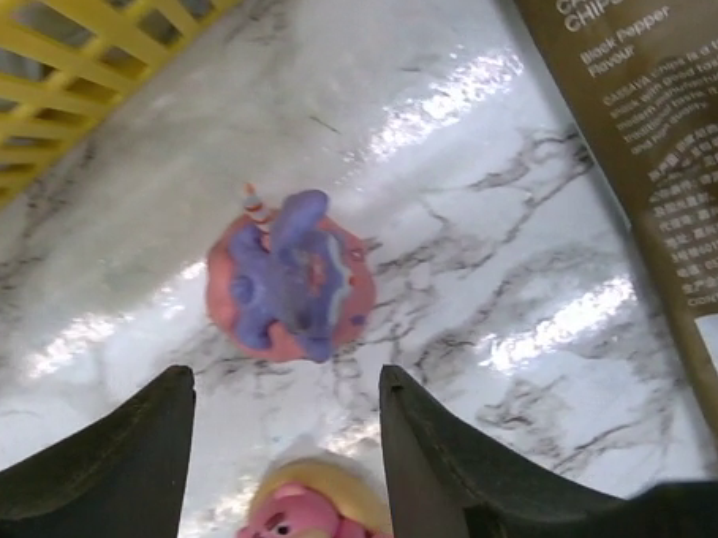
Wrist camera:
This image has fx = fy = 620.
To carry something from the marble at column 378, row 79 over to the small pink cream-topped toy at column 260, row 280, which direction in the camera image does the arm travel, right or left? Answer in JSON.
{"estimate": "left"}
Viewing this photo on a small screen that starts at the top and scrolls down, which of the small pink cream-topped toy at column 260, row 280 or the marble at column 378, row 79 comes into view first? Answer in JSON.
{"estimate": "the marble"}
